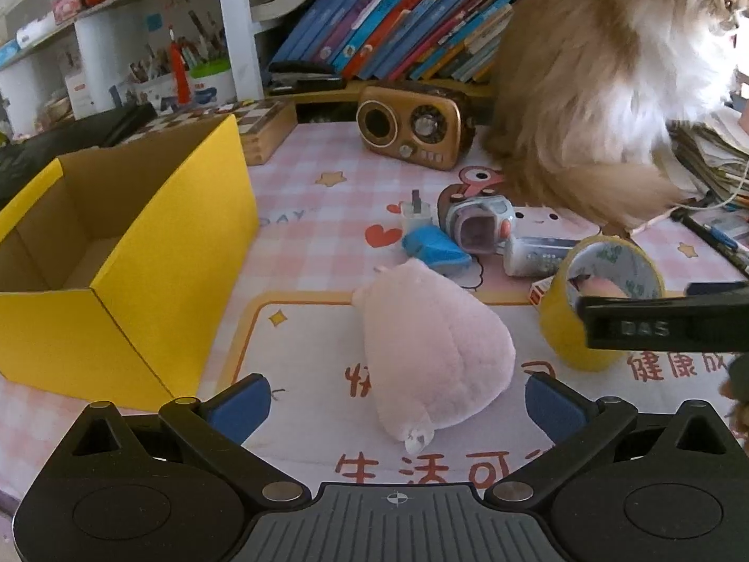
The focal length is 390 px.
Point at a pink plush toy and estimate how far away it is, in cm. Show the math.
Location: (435, 345)
Edges: (369, 379), (483, 303)
Apparent span = √((483 − 369)² + (379 − 303)²) = 137 px
True span ≈ 6.9 cm
Depth = focal length × true span ÷ apparent span = 390 × 6.9 ÷ 137 = 19.6 cm
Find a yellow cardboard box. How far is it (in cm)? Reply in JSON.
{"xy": [118, 254], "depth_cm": 15.8}
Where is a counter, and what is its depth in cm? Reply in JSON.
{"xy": [303, 286], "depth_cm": 30.6}
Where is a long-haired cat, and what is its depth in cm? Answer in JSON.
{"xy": [609, 86], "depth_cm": 32.7}
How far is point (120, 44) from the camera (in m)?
0.60
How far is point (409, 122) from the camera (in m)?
0.41
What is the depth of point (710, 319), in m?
0.12
